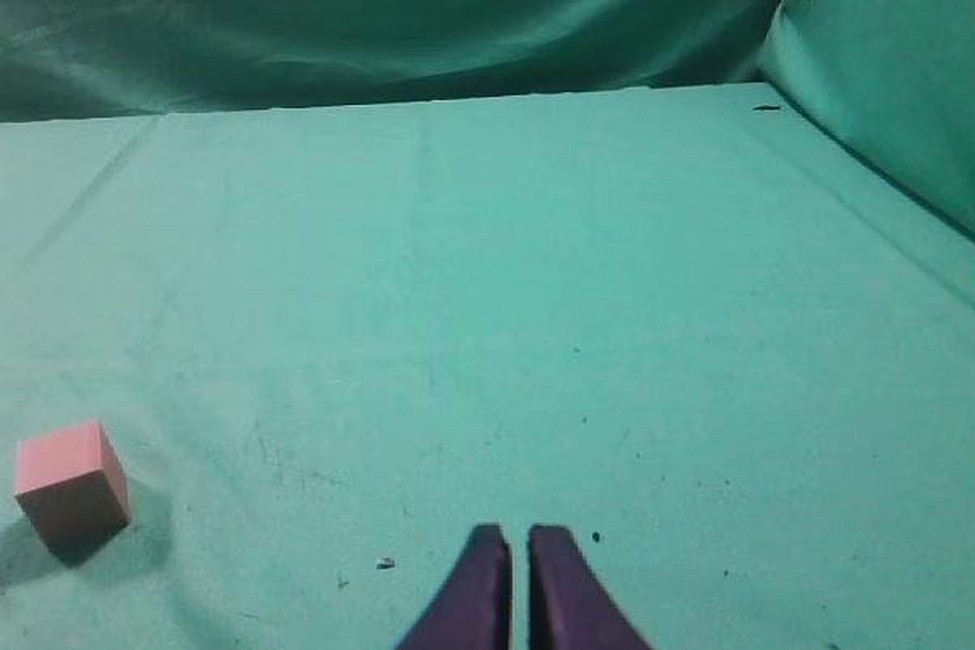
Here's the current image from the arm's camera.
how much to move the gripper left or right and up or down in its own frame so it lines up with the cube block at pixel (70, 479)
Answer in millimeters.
left 160 millimeters and down 88 millimeters
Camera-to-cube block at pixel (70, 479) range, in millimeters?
293 millimeters
